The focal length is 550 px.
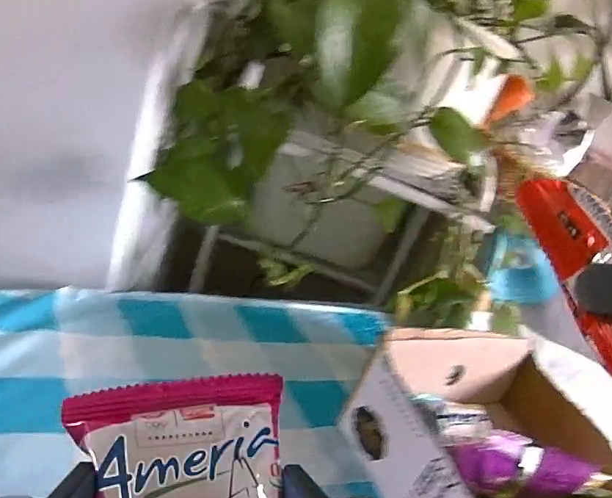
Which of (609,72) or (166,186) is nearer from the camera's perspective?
(166,186)

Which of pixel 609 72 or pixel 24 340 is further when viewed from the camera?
pixel 609 72

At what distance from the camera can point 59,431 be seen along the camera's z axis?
0.285m

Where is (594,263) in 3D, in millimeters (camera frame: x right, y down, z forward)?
(102, 1, 175)

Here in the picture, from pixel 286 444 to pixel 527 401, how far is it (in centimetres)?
23.7

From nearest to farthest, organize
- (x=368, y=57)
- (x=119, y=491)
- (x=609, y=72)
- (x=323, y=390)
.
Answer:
(x=119, y=491), (x=368, y=57), (x=323, y=390), (x=609, y=72)

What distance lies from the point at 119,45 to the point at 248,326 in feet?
0.847

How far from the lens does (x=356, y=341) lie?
0.521 metres

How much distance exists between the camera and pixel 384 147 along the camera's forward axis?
1.402 feet

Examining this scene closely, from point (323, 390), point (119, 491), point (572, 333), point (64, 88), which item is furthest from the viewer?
point (572, 333)

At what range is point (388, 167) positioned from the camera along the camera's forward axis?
47.6cm

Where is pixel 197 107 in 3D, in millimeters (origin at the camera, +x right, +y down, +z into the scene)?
(-86, -120, 444)

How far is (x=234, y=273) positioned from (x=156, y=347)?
0.360m

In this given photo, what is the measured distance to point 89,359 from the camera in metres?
0.358

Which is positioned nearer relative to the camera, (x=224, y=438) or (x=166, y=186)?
(x=224, y=438)

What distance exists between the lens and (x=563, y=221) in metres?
0.185

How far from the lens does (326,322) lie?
534 mm

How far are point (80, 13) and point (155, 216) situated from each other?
247 millimetres

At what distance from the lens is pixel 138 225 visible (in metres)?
0.476

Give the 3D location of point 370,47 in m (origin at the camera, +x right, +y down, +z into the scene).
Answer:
(0.045, -0.126, 0.327)

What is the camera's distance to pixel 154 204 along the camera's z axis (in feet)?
1.736

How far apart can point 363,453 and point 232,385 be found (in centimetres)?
23.8

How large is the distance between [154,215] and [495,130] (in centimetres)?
39.3
